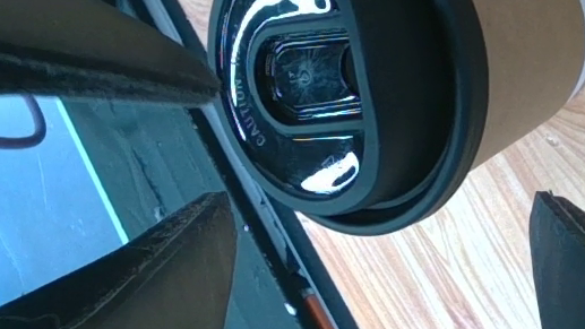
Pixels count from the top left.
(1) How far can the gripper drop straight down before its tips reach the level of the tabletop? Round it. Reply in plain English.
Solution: The tips are 12 cm up.
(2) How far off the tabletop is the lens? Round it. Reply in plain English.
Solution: The camera is at 22 cm.
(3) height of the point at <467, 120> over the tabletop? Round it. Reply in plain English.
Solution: Its height is 9 cm.
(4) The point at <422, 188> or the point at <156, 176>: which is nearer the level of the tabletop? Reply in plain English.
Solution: The point at <156, 176> is lower.
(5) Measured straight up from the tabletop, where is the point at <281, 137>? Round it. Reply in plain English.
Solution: It's 11 cm up.
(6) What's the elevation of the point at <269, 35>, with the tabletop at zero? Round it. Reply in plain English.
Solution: Its height is 11 cm.
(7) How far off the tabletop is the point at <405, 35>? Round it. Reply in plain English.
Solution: It's 10 cm up.
